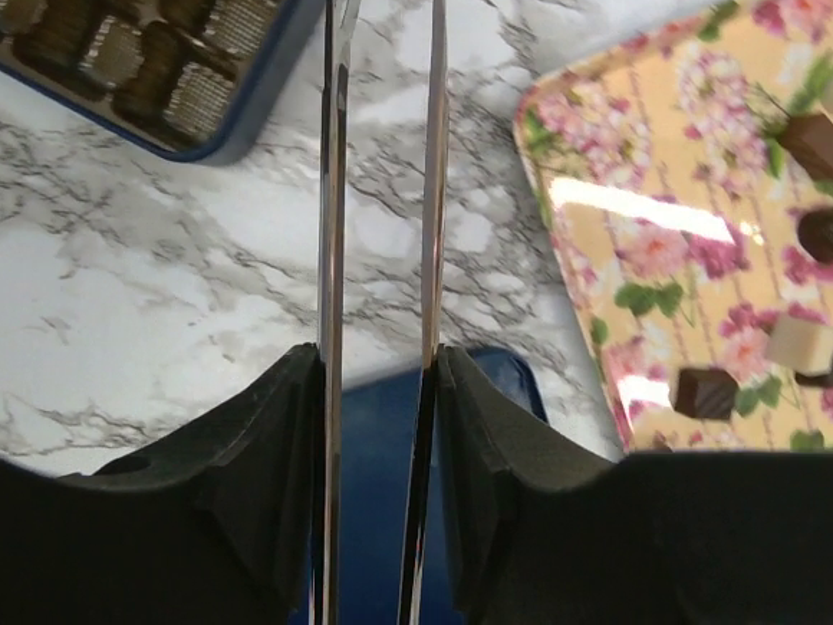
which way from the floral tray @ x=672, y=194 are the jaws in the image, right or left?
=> Left
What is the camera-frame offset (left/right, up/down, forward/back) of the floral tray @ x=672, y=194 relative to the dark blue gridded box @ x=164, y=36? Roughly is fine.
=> 24 centimetres right / 6 centimetres down / 6 centimetres forward
